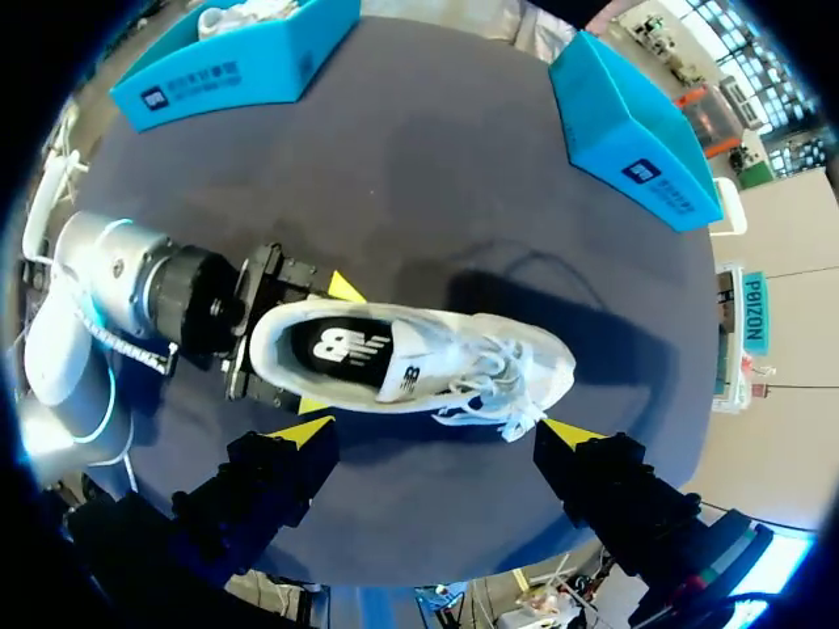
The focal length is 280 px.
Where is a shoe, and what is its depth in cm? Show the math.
Location: (488, 370)
Edge pixels: (401, 412), (421, 310)
Size in pixels = √((421 − 401)² + (412 − 310)²) = 104 px
Physical size ≈ 6.6 cm
Depth = focal length × physical size ÷ size in pixels = 280 × 6.6 ÷ 104 = 17.8 cm
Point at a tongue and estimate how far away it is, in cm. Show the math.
Location: (426, 359)
Edge pixels: (416, 397), (431, 329)
Size in pixels = √((431 − 416)² + (397 − 329)²) = 70 px
Physical size ≈ 4.5 cm
Depth = focal length × physical size ÷ size in pixels = 280 × 4.5 ÷ 70 = 18.0 cm
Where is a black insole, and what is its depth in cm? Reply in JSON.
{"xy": [345, 347], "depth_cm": 21.6}
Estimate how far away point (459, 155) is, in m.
0.294
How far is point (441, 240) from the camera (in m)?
0.283
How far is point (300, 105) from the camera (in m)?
0.245
